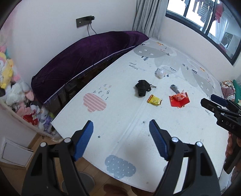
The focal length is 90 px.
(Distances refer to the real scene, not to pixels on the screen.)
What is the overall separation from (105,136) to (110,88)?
0.297 m

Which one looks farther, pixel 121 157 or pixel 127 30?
pixel 127 30

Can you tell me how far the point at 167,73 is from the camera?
0.721 m

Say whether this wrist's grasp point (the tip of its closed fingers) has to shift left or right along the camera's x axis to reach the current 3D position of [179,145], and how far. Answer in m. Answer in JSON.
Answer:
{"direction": "right", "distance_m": 0.053}

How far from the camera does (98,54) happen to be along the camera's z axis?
0.640 metres

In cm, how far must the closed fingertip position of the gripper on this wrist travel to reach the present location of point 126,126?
34.7

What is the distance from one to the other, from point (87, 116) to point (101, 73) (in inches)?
13.26

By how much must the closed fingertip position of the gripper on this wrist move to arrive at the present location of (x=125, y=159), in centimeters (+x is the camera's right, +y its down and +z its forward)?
(2.3, 25.5, 23.4)

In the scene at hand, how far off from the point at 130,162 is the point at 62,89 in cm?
57.8

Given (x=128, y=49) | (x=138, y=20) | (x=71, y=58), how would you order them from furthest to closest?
(x=138, y=20) → (x=128, y=49) → (x=71, y=58)

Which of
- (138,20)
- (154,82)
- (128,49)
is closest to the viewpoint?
(154,82)

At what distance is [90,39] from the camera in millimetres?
649

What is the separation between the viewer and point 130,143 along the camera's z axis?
0.410 meters

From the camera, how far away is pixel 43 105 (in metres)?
0.514

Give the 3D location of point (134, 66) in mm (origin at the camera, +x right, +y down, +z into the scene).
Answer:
(113, -262, 731)

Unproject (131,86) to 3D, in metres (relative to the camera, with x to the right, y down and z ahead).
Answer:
(0.073, -0.074, 0.604)

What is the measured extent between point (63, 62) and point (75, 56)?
0.095 m

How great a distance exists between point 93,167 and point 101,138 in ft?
1.873

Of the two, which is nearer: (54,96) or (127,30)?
(54,96)

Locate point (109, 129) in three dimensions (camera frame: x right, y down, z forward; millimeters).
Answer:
(-58, 158, 441)

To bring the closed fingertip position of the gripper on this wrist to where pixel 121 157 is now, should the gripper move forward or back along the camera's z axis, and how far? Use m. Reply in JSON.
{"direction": "forward", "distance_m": 0.237}

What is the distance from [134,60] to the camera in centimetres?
78.2

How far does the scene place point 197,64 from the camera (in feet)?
3.268

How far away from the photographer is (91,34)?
0.729m

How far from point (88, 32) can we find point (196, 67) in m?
1.430

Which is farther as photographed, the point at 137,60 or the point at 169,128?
the point at 137,60

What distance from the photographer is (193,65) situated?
0.933 metres
